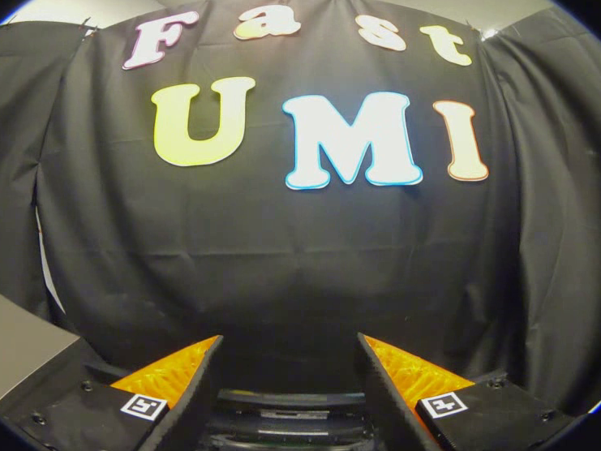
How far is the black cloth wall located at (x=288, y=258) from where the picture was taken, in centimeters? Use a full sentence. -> From the viewpoint of this photo, the black cloth wall located at (x=288, y=258) is 66.9 centimeters away.
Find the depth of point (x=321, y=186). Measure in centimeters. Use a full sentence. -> The range from the camera to point (x=321, y=186) is 66.2 centimeters.
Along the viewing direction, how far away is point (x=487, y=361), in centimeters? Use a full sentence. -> The z-distance from the camera to point (x=487, y=361) is 63.7 centimeters.
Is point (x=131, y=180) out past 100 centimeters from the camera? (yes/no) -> no
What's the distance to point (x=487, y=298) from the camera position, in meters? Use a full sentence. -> The range from the camera to point (x=487, y=298) is 0.676 meters.
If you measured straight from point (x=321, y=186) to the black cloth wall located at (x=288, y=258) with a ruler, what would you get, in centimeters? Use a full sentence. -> Point (x=321, y=186) and the black cloth wall located at (x=288, y=258) are 22.3 centimeters apart.
